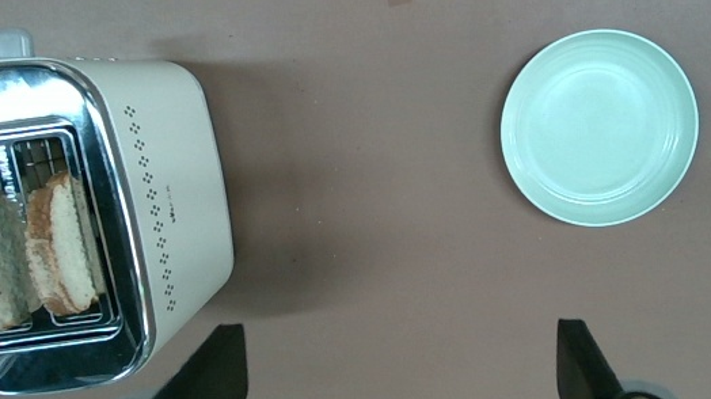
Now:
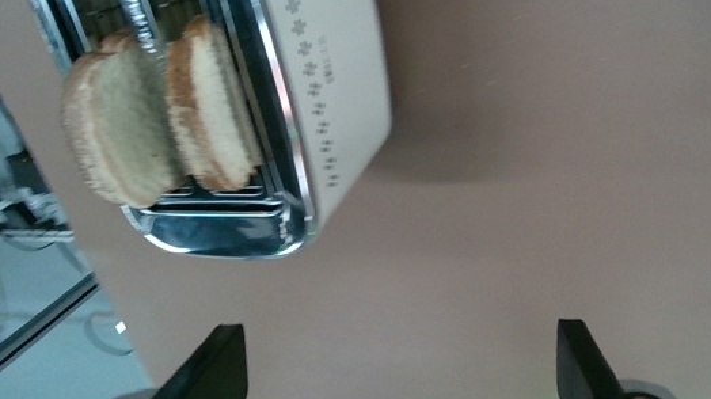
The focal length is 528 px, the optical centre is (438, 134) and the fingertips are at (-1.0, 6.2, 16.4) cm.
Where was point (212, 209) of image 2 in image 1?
[50, 341]
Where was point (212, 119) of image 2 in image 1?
[63, 249]
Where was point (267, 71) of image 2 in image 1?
[118, 210]
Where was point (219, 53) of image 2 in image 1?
[75, 199]
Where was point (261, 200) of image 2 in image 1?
[100, 326]
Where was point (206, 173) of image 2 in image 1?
[53, 295]
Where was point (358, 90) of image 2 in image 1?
[200, 227]
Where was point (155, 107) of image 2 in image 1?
[8, 249]
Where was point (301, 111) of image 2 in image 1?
[145, 245]
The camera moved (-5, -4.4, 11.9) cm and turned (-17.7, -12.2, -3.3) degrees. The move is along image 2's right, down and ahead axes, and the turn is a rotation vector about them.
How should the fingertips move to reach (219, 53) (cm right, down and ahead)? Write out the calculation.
Match in image 1: (75, 199)
Lens distortion: small
Corrected for the turn = (75, 199) rotated by (17.7, 12.2, 3.3) degrees = (220, 20)
Shift in y = 20 − 53 = -33 px
Pixels from centre = 20 − 134 = -114 px
Depth = (focal length × move down − pixels from centre × move ahead) ÷ shift = (528 × (-4.4) − (-114) × 11.9) ÷ (-33) = (-2323.2 − (-1356.6)) ÷ (-33) = -966.6 ÷ (-33) = 29.3 cm
Right of the camera = (x − centre x) × depth ÷ focal length = (219 − 438) × 29.3 ÷ 528 = -12.2 cm
Down from the camera = (y − centre y) × depth ÷ focal length = (53 − 134) × 29.3 ÷ 528 = -4.5 cm
Offset = (right, down, depth) − fingertips = (-12.2, -4.5, 29.3) − (-1.0, 6.2, 16.4) = (-11.2, -10.7, 12.9) cm
Is that point where the fingertips would close? no
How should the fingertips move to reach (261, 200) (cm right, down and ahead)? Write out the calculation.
Match in image 1: (100, 326)
Lens distortion: small
Corrected for the turn = (100, 326) rotated by (17.7, 12.2, 3.3) degrees = (250, 131)
Shift in y = 131 − 200 = -69 px
Pixels from centre = 131 − 134 = -3 px
Depth = (focal length × move down − pixels from centre × move ahead) ÷ shift = (528 × (-4.4) − (-3) × 11.9) ÷ (-69) = (-2323.2 − (-35.7)) ÷ (-69) = -2287.5 ÷ (-69) = 33.2 cm
Right of the camera = (x − centre x) × depth ÷ focal length = (261 − 438) × 33.2 ÷ 528 = -11.1 cm
Down from the camera = (y − centre y) × depth ÷ focal length = (200 − 134) × 33.2 ÷ 528 = 4.2 cm
Offset = (right, down, depth) − fingertips = (-11.1, 4.2, 33.2) − (-1.0, 6.2, 16.4) = (-10.1, -2.0, 16.8) cm
Is that point where the fingertips would close? no
